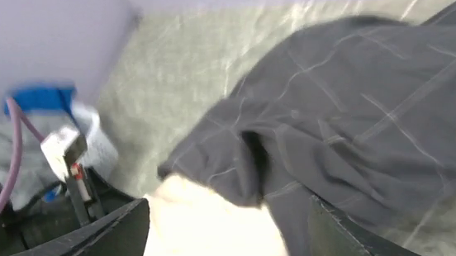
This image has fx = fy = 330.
Operator: Suppose the picture is rotated 270 degrees counterclockwise. Is the pillowcase located at <364, 120> then in the top or bottom half?
Robot: bottom
Operator: Does the pillowcase located at <364, 120> fall inside the left half of the frame?
Robot: no
